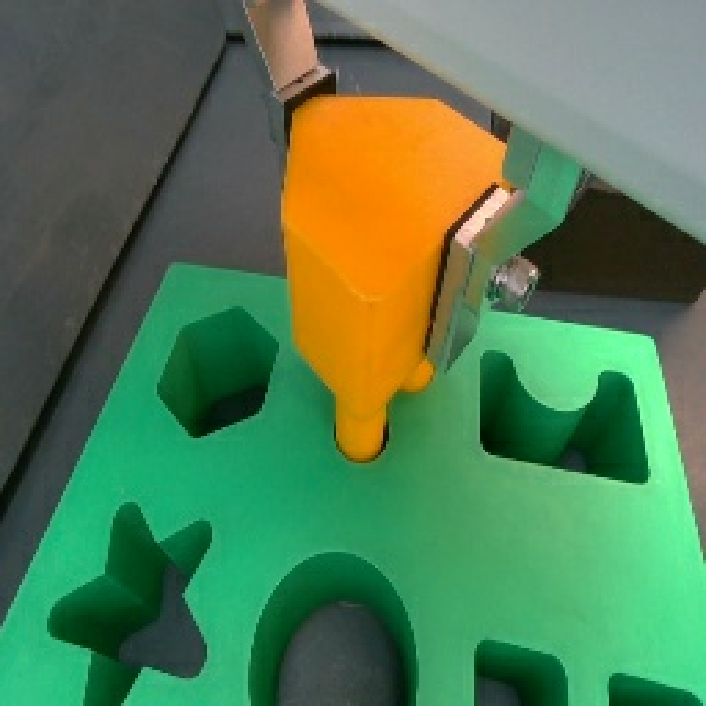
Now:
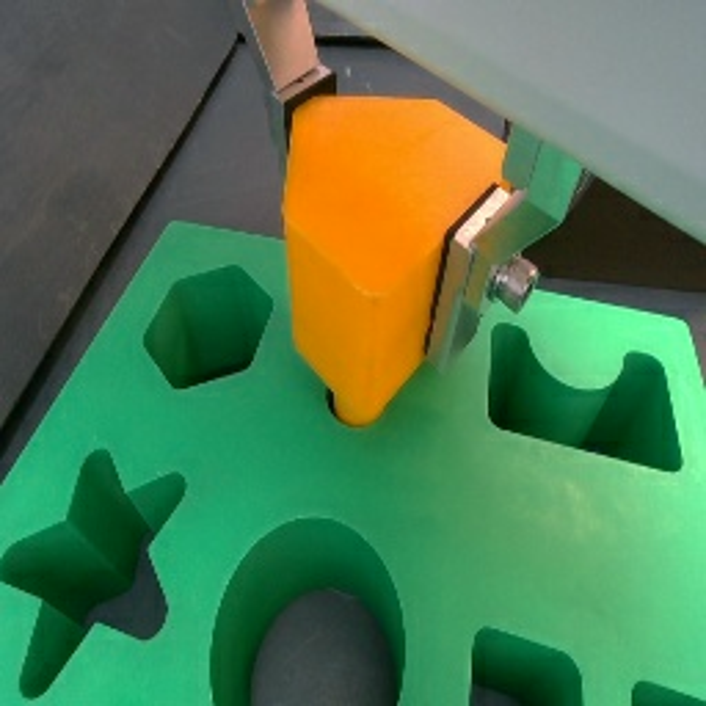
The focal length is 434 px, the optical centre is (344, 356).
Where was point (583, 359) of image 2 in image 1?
[562, 382]
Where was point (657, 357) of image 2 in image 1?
[628, 374]
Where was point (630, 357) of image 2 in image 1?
[604, 376]
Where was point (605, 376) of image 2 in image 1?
[582, 396]
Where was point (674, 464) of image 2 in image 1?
[642, 477]
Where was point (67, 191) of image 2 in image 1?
[68, 217]
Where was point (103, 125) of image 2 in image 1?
[99, 145]
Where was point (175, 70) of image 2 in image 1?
[166, 79]
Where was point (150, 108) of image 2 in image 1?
[143, 123]
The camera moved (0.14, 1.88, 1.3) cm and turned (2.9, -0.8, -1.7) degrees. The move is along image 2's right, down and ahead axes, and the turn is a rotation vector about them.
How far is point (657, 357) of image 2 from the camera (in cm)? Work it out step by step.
Same point in image 1: (628, 374)
Lens distortion: small
With the camera's turn undone = (628, 374) rotated by (-2.9, 0.8, 1.7) degrees = (637, 405)
Shift in y = 405 - 357 = 48 px
Pixels from centre = 405 - 356 = 49 px
Depth = (focal length * move down - pixels from centre * move ahead) / shift = (434 * 1.88 - 49 * 1.3) / 48 = (815.92 - 63.7) / 48 = 752.22 / 48 = 15.7 cm
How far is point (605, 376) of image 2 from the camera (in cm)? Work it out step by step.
Same point in image 1: (582, 396)
Lens distortion: small, but non-square pixels can throw off triangulation
Depth ~ 16.2 cm
